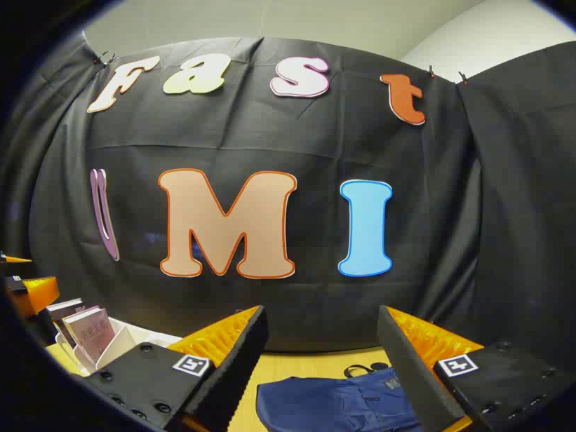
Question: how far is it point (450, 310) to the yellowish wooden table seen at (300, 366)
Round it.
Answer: 21 inches

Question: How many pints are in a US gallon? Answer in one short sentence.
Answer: There are 8 pints in a US gallon.

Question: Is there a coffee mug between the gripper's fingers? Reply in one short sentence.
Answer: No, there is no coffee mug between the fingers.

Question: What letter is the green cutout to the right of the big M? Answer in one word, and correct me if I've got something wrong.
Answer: Blue

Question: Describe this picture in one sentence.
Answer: A gripper with two black and orange fingers points toward a table holding a folded blue item and some books, with large colorful letters on a black cloth behind it.

